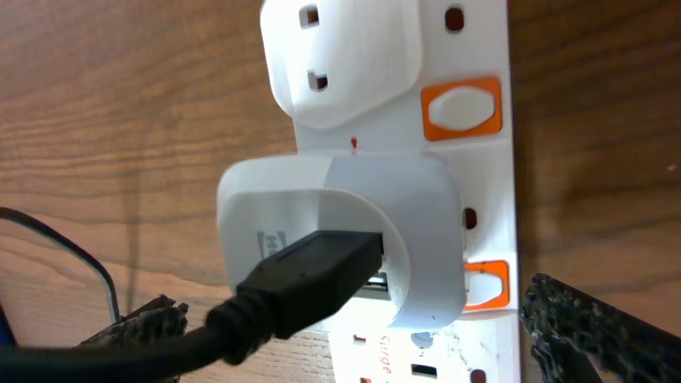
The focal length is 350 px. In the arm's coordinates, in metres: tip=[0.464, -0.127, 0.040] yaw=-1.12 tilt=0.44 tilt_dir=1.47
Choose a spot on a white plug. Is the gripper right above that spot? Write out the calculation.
White plug: pixel (289, 196)
Going straight down, the gripper lands at: (336, 316)
Error right in the image ~ -0.007 m
Error up in the image ~ 0.036 m
Image right, in the arm's axes = (cos(yaw), sin(yaw)) = (cos(-1.12), sin(-1.12)) = (0.436, -0.900)
Image up, in the arm's axes = (-sin(yaw), cos(yaw)) = (0.900, 0.436)
Move = error right * image right + error up * image up = -0.007 * (0.436, -0.900) + 0.036 * (0.900, 0.436) = (0.029, 0.022) m
New position = tip + move = (0.464, -0.127) + (0.029, 0.022) = (0.493, -0.105) m
Length of the move = sqrt(0.029**2 + 0.022**2) = 0.036 m
Lined up (within 0.02 m)? 0.036 >= 0.02, so no
